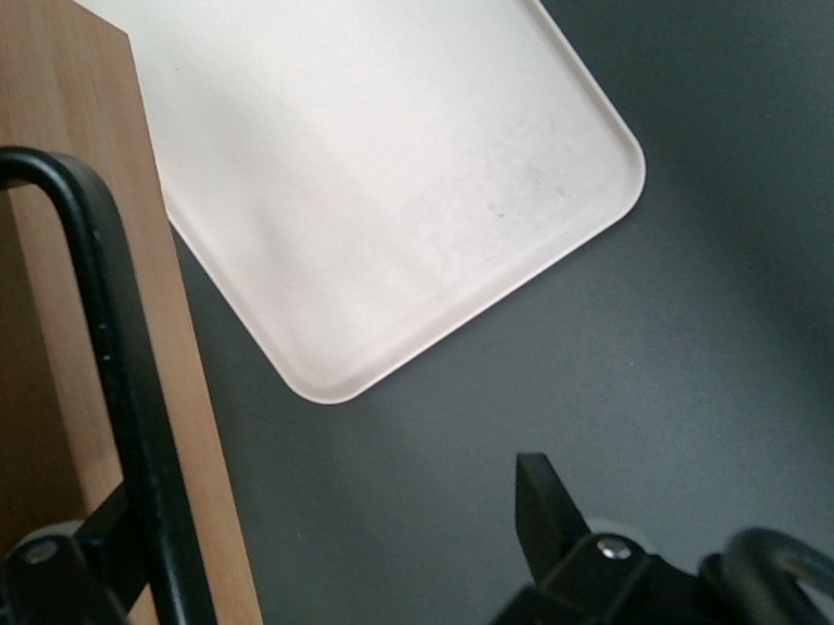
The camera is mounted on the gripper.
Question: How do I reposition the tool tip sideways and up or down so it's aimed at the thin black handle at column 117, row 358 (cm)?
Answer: The horizontal and vertical correction to target the thin black handle at column 117, row 358 is 4.1 cm left and 4.1 cm up.

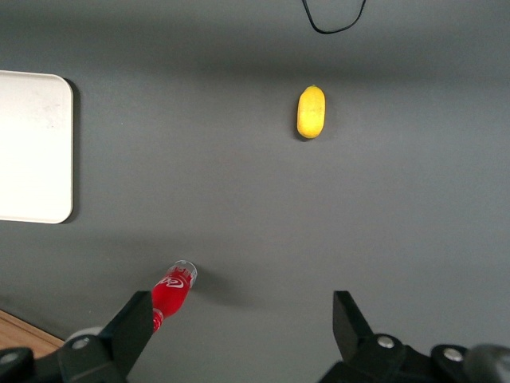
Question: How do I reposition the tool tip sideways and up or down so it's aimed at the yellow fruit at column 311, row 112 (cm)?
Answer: The horizontal and vertical correction to target the yellow fruit at column 311, row 112 is 9.6 cm right and 14.0 cm up.

